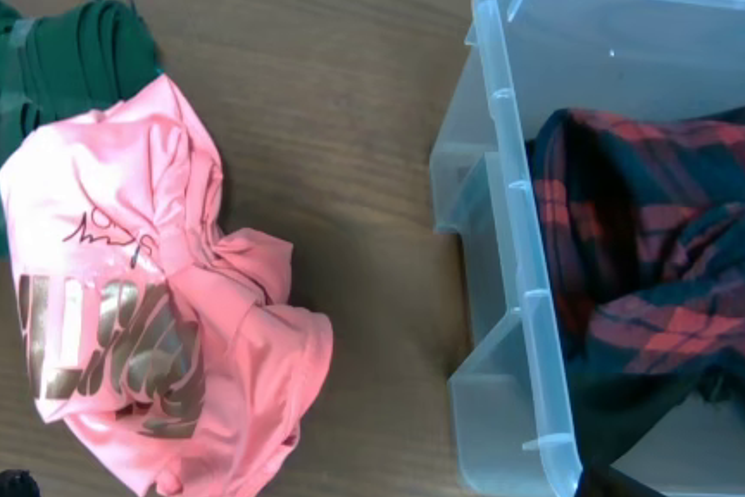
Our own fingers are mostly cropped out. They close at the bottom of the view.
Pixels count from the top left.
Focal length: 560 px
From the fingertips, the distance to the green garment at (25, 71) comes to 34.6 cm.
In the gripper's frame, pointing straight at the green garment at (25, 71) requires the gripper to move up.
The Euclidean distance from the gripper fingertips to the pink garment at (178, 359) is 17.7 cm.
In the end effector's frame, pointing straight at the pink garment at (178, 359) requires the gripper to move down.
